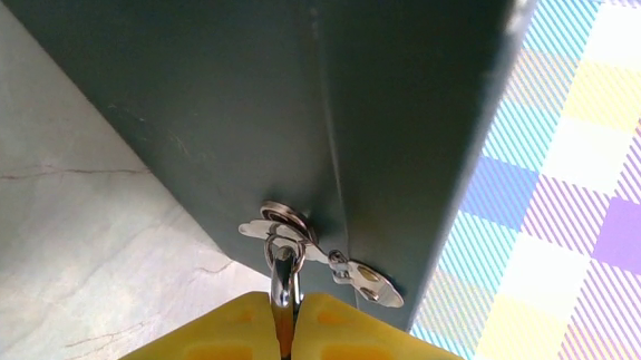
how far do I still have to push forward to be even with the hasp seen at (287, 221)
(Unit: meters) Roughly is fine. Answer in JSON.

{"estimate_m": 0.01}

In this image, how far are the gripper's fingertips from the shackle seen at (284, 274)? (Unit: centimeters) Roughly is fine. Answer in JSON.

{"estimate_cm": 1}

